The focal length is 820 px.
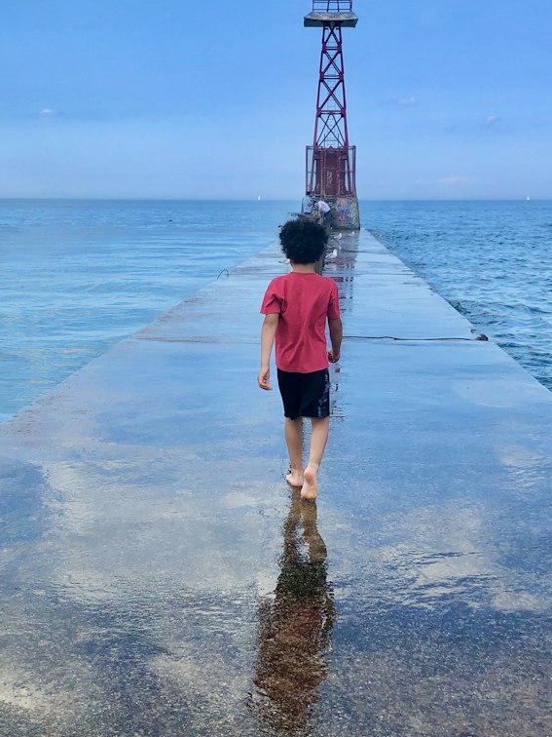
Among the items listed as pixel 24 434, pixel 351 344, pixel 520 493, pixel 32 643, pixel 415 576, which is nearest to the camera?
pixel 32 643

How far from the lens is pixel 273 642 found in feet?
9.14

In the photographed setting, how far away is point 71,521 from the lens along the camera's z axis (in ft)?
12.7

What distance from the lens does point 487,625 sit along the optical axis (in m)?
2.89

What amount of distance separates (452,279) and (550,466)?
74.4ft

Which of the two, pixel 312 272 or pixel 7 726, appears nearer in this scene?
pixel 7 726

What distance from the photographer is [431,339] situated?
9.49 m

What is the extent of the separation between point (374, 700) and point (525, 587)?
103 centimetres

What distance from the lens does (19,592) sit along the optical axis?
3.15 meters

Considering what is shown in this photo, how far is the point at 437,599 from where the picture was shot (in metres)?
3.10

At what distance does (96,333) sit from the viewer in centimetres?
1590

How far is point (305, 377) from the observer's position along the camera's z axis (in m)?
4.31

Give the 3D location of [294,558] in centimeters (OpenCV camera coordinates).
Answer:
(8, 81, 348)

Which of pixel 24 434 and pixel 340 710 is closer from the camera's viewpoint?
pixel 340 710

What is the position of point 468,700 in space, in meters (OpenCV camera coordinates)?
(0.58, 1.01, 2.43)

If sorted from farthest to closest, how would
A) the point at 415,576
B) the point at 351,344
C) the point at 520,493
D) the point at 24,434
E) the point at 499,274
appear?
the point at 499,274, the point at 351,344, the point at 24,434, the point at 520,493, the point at 415,576

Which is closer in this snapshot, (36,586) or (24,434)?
(36,586)

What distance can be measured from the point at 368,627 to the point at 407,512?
120 centimetres

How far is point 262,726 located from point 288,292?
7.95 feet

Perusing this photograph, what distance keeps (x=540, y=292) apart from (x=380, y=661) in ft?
70.5

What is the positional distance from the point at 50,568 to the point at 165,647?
0.84 metres

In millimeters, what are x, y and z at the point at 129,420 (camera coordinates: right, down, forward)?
(-1022, 369, 5789)

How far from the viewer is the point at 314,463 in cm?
420
